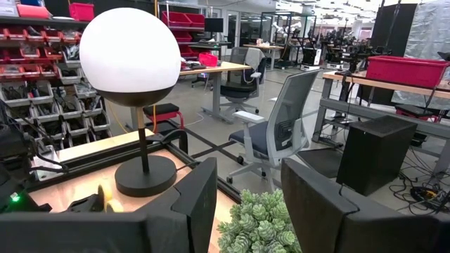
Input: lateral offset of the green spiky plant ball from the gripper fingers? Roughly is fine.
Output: 32 millimeters to the right.
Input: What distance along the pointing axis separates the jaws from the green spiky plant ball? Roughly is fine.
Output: 133 millimeters.
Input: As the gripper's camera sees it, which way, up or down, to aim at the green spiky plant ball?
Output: Down.
